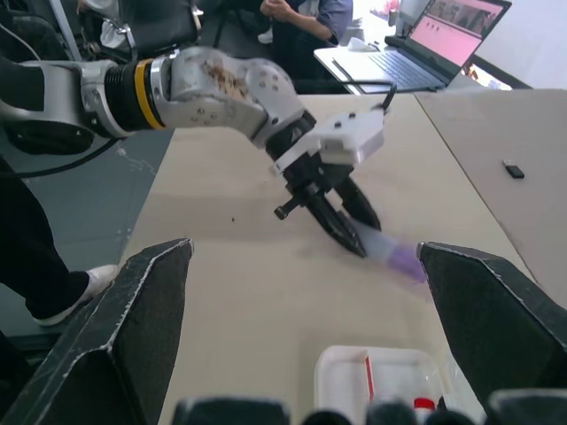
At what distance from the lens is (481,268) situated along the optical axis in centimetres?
7.6

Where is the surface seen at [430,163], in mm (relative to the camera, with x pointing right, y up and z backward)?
(198, 65, -464)

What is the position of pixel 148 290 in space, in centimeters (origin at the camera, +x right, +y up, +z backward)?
(-2.7, -1.6, -7.0)

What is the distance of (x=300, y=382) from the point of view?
253 mm

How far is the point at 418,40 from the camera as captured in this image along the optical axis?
116.0 cm

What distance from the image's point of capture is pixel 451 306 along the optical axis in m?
0.087

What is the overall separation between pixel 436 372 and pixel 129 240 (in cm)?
30.2

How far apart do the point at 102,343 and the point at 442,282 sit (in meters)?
0.079

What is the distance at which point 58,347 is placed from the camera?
0.188 ft

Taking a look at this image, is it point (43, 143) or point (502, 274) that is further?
point (43, 143)

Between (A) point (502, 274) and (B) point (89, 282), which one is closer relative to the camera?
(A) point (502, 274)

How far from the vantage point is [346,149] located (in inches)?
10.77

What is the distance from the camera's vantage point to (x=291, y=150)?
1.011 ft

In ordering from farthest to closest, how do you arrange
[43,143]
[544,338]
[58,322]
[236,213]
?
[58,322], [236,213], [43,143], [544,338]

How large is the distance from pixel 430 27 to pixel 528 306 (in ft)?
4.283

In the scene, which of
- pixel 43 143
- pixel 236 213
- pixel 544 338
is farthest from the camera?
pixel 236 213

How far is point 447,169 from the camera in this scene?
45.5 centimetres

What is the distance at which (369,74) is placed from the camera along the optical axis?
1105mm

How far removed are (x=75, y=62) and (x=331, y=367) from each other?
33.8 cm

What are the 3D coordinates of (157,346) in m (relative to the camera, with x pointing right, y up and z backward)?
(-0.026, -0.028, -0.073)

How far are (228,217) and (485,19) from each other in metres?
1.001

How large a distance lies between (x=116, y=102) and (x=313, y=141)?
177mm

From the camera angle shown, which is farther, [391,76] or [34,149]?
[391,76]
